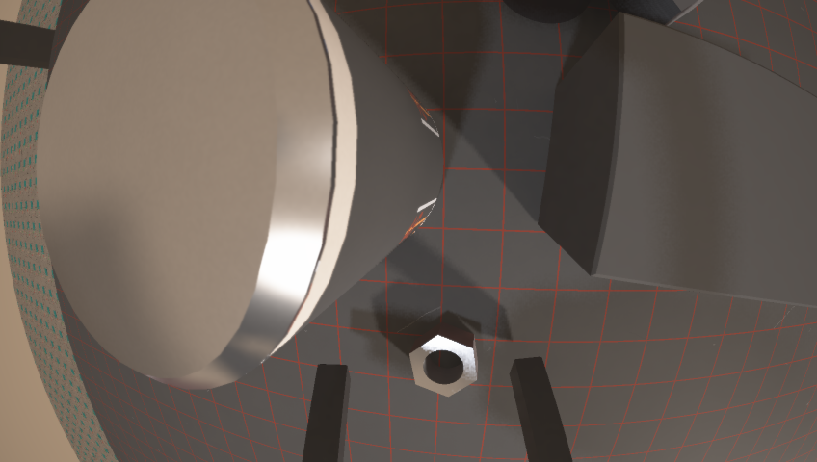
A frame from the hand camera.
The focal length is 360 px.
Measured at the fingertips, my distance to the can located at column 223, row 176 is 11.8cm.
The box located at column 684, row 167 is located 11.1cm from the end effector's fingertips.
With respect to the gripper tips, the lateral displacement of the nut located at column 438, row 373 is 0.4cm right.
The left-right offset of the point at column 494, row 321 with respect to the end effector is 2.7cm right.
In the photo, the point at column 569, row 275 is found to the right of the gripper.
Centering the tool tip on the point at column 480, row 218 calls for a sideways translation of 2.0cm right.
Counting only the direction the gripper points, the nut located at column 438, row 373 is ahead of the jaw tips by 0.7cm.
